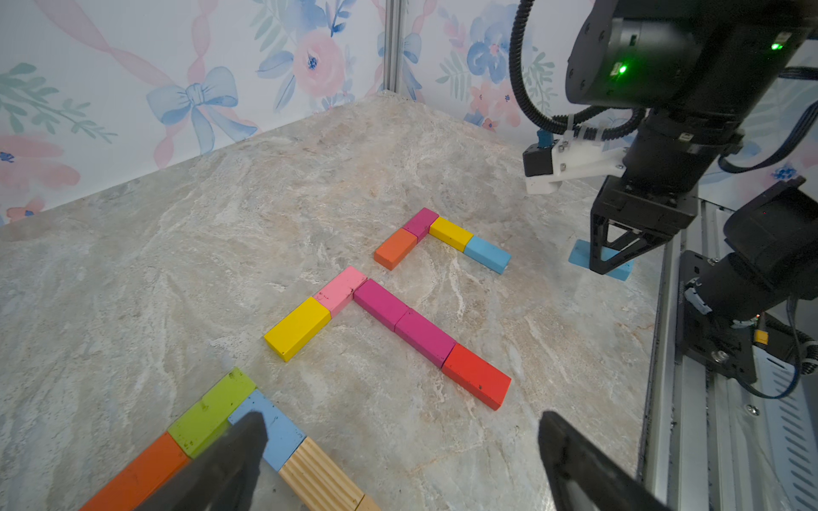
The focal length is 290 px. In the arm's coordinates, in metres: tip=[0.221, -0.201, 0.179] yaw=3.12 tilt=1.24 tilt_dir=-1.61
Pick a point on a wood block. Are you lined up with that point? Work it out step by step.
Wood block: pixel (473, 373)
Going straight down, the gripper lands at: (387, 499)
Gap right in the picture ≈ 0.077 m
Gap up in the picture ≈ 0.089 m
Picture right, in the arm's axes = (cos(yaw), sin(yaw)) = (cos(3.12), sin(3.12)) = (-1.000, 0.022)
Picture up, in the arm's axes = (-sin(yaw), cos(yaw)) = (-0.022, -1.000)
Move = gap right * picture right + gap up * picture up = 0.077 * (-1.000, 0.022) + 0.089 * (-0.022, -1.000) = (-0.079, -0.087) m
New position = tip + move = (0.221, -0.201) + (-0.079, -0.087) = (0.142, -0.288) m
Length of the move = sqrt((-0.079)^2 + (-0.087)^2) = 0.118 m
Lined up (within 0.02 m)? 0.118 >= 0.02, so no
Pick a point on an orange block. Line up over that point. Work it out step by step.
Orange block: pixel (163, 458)
Going straight down, the gripper lands at: (387, 499)
Gap right in the picture ≈ -0.168 m
Gap up in the picture ≈ 0.018 m
Picture right, in the arm's axes = (cos(yaw), sin(yaw)) = (cos(3.12), sin(3.12)) = (-1.000, 0.022)
Picture up, in the arm's axes = (-sin(yaw), cos(yaw)) = (-0.022, -1.000)
Move = gap right * picture right + gap up * picture up = -0.168 * (-1.000, 0.022) + 0.018 * (-0.022, -1.000) = (0.168, -0.022) m
New position = tip + move = (0.221, -0.201) + (0.168, -0.022) = (0.389, -0.223) m
Length of the move = sqrt(0.168^2 + (-0.022)^2) = 0.169 m
Lined up before the move (within 0.02 m)? 0.169 >= 0.02, so no
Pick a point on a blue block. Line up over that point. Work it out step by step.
Blue block: pixel (285, 437)
Going straight down, the gripper lands at: (387, 499)
Gap right in the picture ≈ -0.083 m
Gap up in the picture ≈ 0.034 m
Picture right, in the arm's axes = (cos(yaw), sin(yaw)) = (cos(3.12), sin(3.12)) = (-1.000, 0.022)
Picture up, in the arm's axes = (-sin(yaw), cos(yaw)) = (-0.022, -1.000)
Move = gap right * picture right + gap up * picture up = -0.083 * (-1.000, 0.022) + 0.034 * (-0.022, -1.000) = (0.082, -0.036) m
New position = tip + move = (0.221, -0.201) + (0.082, -0.036) = (0.303, -0.237) m
Length of the move = sqrt(0.082^2 + (-0.036)^2) = 0.090 m
Lined up before the move (within 0.02 m)? 0.090 >= 0.02, so no
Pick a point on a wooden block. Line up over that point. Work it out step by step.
Wooden block: pixel (313, 476)
Going straight down, the gripper lands at: (387, 499)
Gap right in the picture ≈ -0.056 m
Gap up in the picture ≈ 0.011 m
Picture right, in the arm's axes = (cos(yaw), sin(yaw)) = (cos(3.12), sin(3.12)) = (-1.000, 0.022)
Picture up, in the arm's axes = (-sin(yaw), cos(yaw)) = (-0.022, -1.000)
Move = gap right * picture right + gap up * picture up = -0.056 * (-1.000, 0.022) + 0.011 * (-0.022, -1.000) = (0.056, -0.012) m
New position = tip + move = (0.221, -0.201) + (0.056, -0.012) = (0.277, -0.213) m
Length of the move = sqrt(0.056^2 + (-0.012)^2) = 0.057 m
Lined up before the move (within 0.02 m)? 0.057 >= 0.02, so no
